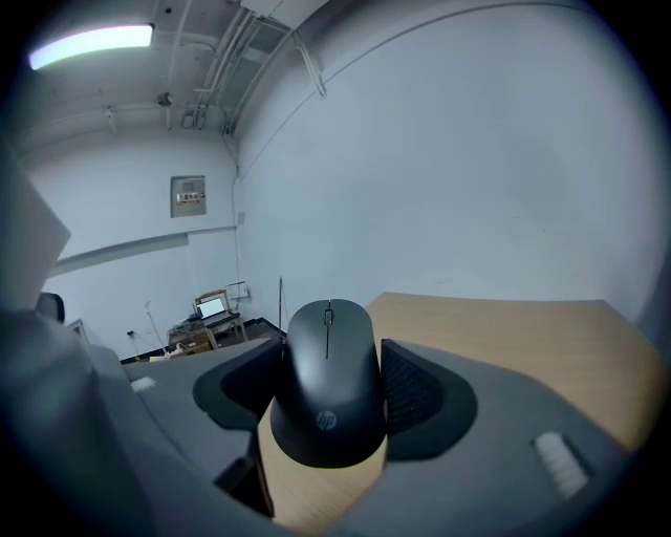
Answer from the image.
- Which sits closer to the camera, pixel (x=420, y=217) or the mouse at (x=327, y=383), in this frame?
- The mouse at (x=327, y=383)
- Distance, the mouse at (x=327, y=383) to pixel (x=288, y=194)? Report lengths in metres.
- 1.265 metres
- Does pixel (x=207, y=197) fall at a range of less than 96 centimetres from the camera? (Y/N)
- N
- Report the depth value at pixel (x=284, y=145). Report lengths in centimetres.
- 106.5 centimetres
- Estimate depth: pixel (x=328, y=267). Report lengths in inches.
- 39.4 inches
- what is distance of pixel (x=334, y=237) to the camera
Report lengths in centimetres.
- 91.4 centimetres
